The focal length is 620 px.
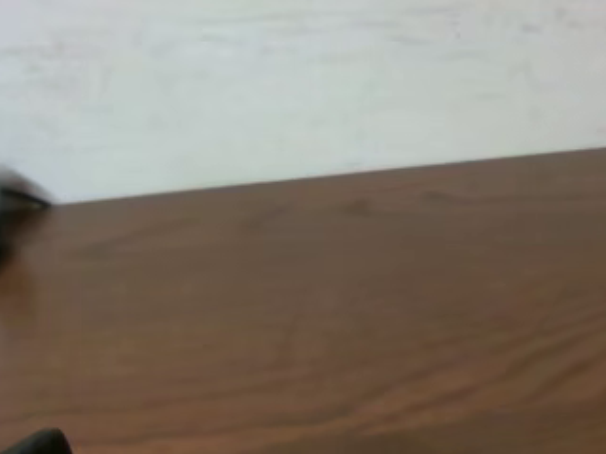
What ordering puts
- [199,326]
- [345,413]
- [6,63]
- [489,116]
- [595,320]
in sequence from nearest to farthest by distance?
[345,413], [595,320], [199,326], [6,63], [489,116]

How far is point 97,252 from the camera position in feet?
1.719

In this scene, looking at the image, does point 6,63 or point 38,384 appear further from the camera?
point 6,63

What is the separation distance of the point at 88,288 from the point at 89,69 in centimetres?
20.6

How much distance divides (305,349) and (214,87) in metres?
0.293

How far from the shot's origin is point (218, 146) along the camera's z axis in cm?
60.5

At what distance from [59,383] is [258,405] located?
0.125m

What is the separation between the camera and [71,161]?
60.2cm

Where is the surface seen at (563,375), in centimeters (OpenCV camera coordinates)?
(15.1, 8.6, 33.5)

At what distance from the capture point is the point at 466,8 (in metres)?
0.559

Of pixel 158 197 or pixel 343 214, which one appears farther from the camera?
pixel 158 197

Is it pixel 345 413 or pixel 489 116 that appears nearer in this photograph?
pixel 345 413

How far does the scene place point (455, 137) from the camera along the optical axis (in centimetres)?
61.3

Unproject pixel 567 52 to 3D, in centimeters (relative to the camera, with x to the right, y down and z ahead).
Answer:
(25.9, -17.2, 58.2)

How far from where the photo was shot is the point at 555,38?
0.575m

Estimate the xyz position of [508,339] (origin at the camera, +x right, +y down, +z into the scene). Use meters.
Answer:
(0.129, 0.071, 0.370)

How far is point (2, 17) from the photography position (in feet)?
1.788

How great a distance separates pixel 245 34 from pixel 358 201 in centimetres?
17.7

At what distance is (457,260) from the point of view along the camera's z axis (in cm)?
45.9

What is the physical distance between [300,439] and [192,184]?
354mm

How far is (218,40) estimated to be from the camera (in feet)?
1.840

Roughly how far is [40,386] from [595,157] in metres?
0.535

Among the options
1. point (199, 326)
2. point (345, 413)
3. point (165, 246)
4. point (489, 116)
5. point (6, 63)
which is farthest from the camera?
point (489, 116)
